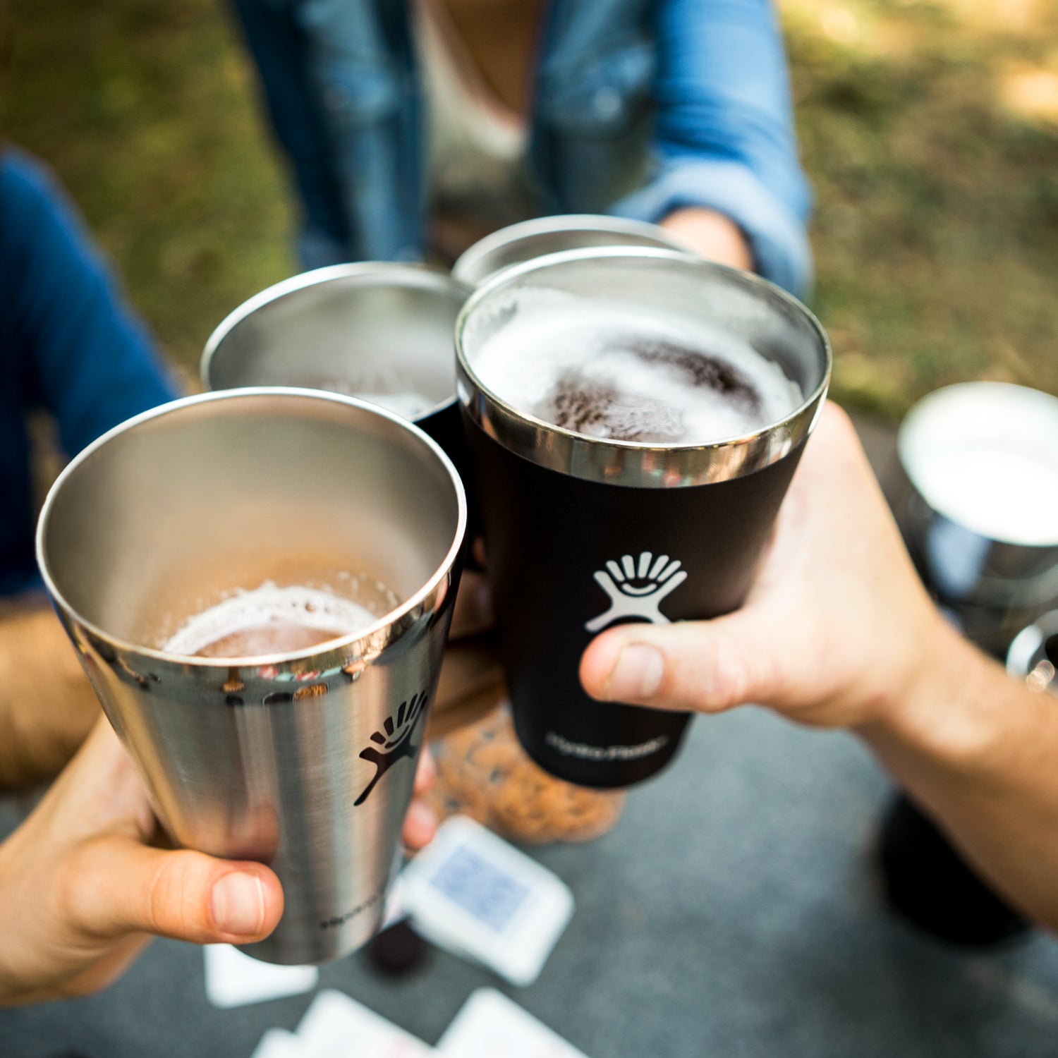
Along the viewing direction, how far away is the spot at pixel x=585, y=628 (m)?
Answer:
roughly 0.406 m
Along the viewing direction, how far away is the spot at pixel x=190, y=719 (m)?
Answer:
roughly 0.341 m
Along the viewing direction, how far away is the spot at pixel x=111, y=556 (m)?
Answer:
roughly 0.396 m
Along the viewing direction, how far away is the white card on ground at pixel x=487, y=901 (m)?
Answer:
roughly 0.615 m
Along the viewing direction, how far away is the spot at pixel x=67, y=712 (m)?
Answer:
roughly 0.660 m
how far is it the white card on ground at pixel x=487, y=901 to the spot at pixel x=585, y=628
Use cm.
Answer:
roughly 25.0 cm
